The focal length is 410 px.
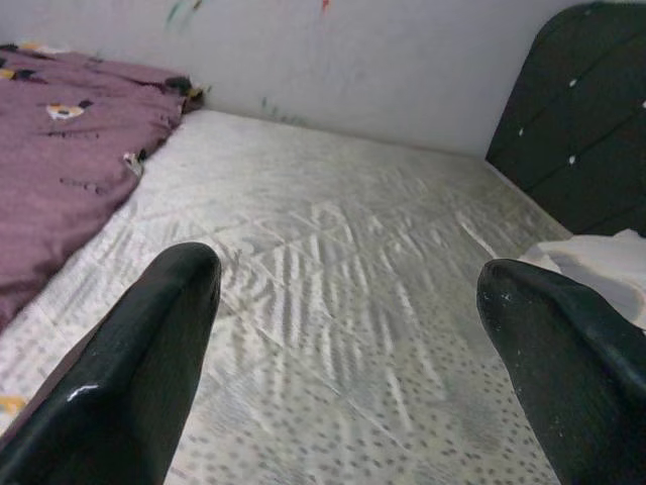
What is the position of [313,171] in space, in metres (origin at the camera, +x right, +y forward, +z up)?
(-0.034, 1.082, 0.184)

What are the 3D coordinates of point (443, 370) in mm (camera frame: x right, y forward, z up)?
(162, 560, -179)

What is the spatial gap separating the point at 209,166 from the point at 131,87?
18.12 inches

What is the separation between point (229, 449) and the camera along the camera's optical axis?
405mm

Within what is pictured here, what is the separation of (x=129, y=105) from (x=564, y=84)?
123.9 cm

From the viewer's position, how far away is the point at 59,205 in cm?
66.6

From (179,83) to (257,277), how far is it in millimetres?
863

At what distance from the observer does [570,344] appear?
6.9 centimetres

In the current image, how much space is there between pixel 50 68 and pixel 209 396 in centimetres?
117.7

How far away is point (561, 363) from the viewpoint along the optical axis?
71mm

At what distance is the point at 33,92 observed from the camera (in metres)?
1.05

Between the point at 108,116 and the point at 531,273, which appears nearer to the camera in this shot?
the point at 531,273

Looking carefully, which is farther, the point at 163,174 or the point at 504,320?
the point at 163,174

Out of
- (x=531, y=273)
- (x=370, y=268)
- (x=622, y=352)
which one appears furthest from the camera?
(x=370, y=268)

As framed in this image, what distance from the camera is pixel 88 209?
0.68 meters

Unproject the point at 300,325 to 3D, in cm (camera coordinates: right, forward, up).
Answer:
(-3.7, 57.6, -12.1)

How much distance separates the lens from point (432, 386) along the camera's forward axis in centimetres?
53.0

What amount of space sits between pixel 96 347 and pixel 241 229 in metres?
0.71

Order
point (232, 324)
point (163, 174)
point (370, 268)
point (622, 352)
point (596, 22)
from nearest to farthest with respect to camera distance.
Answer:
1. point (622, 352)
2. point (232, 324)
3. point (370, 268)
4. point (163, 174)
5. point (596, 22)

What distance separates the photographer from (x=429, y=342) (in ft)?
1.98

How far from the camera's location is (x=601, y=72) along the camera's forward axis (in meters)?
1.06

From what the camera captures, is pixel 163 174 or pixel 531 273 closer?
pixel 531 273

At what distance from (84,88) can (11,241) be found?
759 mm
